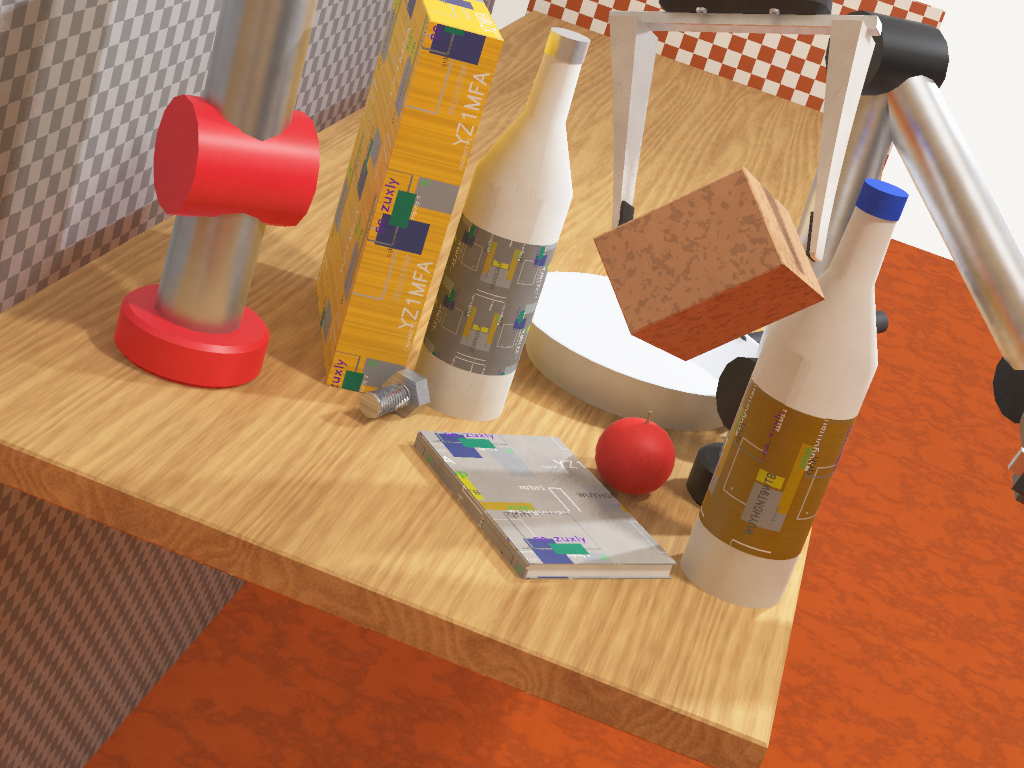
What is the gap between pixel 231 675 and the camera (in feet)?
8.327

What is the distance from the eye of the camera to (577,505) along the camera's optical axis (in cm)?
128.4

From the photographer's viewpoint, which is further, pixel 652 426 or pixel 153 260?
pixel 153 260

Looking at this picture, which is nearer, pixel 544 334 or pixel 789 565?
pixel 789 565

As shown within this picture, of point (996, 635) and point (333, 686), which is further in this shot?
point (996, 635)

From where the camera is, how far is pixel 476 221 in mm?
1341

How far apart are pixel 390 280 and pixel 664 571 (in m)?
0.301

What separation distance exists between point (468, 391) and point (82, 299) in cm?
30.4

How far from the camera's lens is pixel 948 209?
4.182 feet

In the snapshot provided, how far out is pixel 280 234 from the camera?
5.392 feet

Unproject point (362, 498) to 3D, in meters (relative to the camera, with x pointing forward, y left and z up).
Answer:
(1.224, 0.101, -0.078)

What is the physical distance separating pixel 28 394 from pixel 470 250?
0.340m

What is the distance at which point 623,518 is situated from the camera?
1.287m

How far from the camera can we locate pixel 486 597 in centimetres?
115.2

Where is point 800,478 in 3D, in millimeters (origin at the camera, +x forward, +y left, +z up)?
(1209, -193, -63)

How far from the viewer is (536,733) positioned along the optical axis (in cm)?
263.5

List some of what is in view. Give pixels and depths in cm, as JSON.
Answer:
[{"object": "bolt", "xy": [397, 396], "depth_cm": 134.0}, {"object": "box", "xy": [402, 185], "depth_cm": 131.4}]

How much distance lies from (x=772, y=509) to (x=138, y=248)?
60.4 cm
